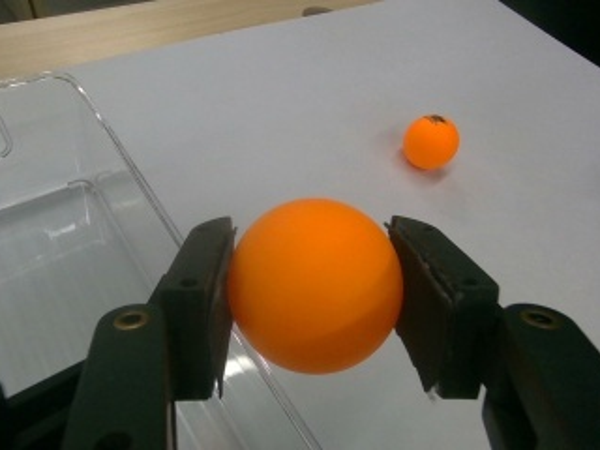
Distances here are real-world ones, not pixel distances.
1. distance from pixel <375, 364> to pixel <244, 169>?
approximately 15 centimeters
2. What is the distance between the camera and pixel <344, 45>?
approximately 40 centimeters
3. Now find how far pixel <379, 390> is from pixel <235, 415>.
approximately 8 centimeters
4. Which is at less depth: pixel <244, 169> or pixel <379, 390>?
pixel <379, 390>
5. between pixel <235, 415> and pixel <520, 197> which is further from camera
pixel <520, 197>
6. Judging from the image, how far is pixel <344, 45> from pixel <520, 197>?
approximately 21 centimeters
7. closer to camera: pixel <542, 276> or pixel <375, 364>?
pixel <375, 364>
